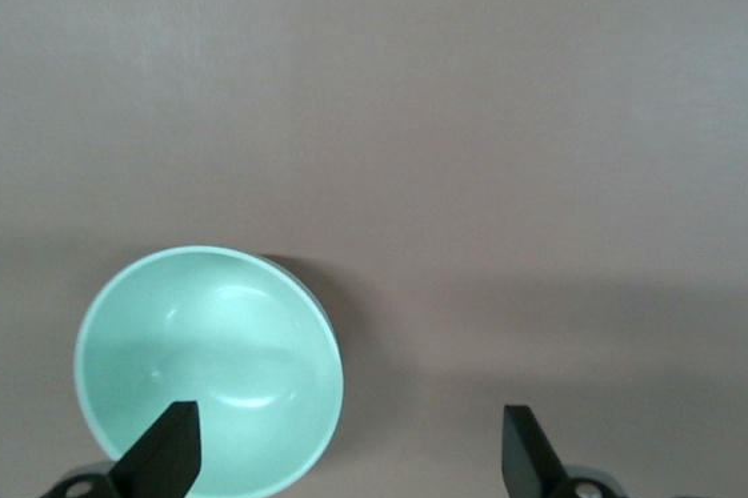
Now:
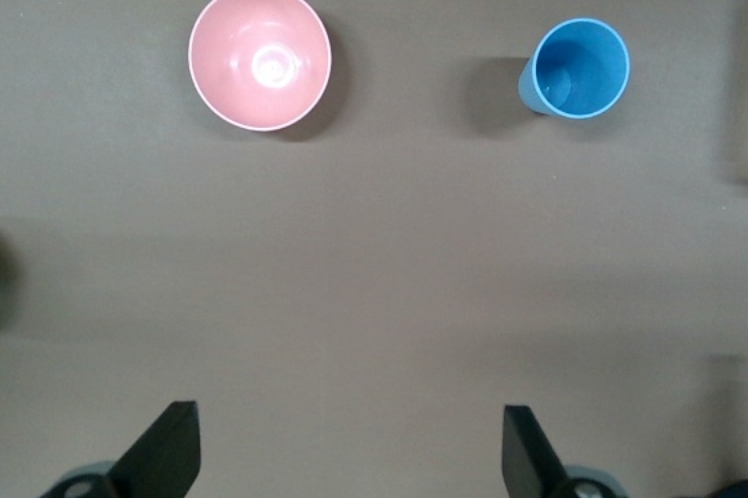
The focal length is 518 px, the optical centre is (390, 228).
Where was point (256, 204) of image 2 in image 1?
[159, 67]
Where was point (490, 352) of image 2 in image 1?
[586, 381]
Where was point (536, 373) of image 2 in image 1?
[672, 427]
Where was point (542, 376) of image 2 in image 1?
[681, 433]
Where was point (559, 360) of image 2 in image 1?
[718, 406]
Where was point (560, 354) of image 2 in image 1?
[722, 396]
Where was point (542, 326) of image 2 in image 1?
[691, 340]
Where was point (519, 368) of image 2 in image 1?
[639, 415]
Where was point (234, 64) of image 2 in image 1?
out of view
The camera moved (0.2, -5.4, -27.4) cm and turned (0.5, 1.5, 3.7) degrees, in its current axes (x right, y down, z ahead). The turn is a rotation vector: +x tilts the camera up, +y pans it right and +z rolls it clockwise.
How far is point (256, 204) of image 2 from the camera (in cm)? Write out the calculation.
Same point in image 1: (159, 67)
Lens distortion: small
Without the rotation = (159, 67) rotated by (-0.5, -1.5, -3.7) degrees = (133, 86)
Parallax in x = 133 − 256 = -123 px
Pixels from centre = 133 − 390 = -257 px
Depth = (focal length × move right − pixels from centre × move ahead) ÷ parallax = (518 × 0.2 − (-257) × (-27.4)) ÷ (-123) = (103.6 − 7041.8) ÷ (-123) = -6938.2 ÷ (-123) = 56.4 cm
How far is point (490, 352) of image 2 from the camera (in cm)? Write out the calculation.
Same point in image 1: (586, 381)
Lens distortion: small
Without the rotation = (586, 381) rotated by (-0.5, -1.5, -3.7) degrees = (581, 372)
Parallax in x = 581 − 490 = 91 px
Pixels from centre = 581 − 390 = 191 px
Depth = (focal length × move right − pixels from centre × move ahead) ÷ parallax = (518 × 0.2 − 191 × (-27.4)) ÷ 91 = (103.6 − (-5233.4)) ÷ 91 = 5337 ÷ 91 = 58.6 cm
